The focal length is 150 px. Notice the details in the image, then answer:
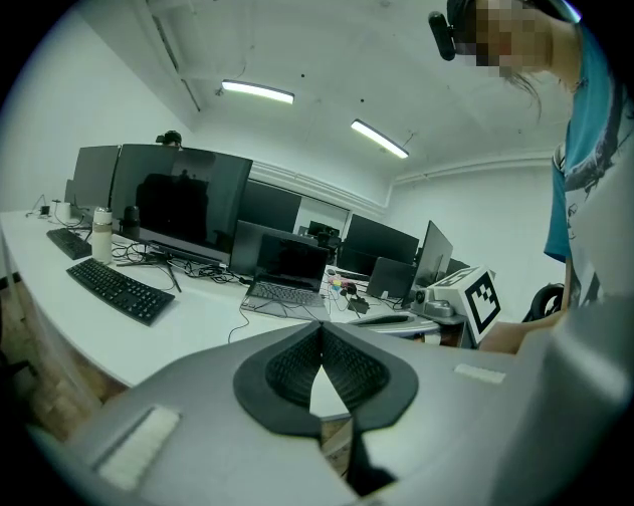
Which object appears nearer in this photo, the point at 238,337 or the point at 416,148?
the point at 238,337

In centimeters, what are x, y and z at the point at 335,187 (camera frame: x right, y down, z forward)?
(38.1, -139.9, 304.3)

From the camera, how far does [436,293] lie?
15.7cm

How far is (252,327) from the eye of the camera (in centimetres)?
37.6

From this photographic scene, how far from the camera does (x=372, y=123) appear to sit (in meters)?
2.13

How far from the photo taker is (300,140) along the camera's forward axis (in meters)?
2.71

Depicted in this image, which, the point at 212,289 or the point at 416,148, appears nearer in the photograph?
the point at 212,289

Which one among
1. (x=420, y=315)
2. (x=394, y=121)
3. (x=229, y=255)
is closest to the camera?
(x=420, y=315)

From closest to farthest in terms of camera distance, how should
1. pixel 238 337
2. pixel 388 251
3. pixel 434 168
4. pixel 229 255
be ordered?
1. pixel 238 337
2. pixel 229 255
3. pixel 388 251
4. pixel 434 168

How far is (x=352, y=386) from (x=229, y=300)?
1.656ft

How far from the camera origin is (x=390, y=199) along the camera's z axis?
3.40 meters

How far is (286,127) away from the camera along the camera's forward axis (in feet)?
8.44

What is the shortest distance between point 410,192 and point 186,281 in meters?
3.81

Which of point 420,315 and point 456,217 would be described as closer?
point 420,315

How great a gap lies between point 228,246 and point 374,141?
10.959 feet

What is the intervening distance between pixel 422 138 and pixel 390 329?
333.5cm

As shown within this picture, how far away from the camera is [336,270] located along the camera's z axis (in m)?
1.22

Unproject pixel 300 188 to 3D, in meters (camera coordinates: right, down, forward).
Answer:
(-0.345, -1.384, 3.070)

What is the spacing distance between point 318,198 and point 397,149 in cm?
192.8

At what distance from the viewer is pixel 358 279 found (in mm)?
1167

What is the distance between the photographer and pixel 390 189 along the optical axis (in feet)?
10.94

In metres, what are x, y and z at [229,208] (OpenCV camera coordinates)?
(-0.269, -0.137, 0.420)

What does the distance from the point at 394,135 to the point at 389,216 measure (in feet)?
5.88
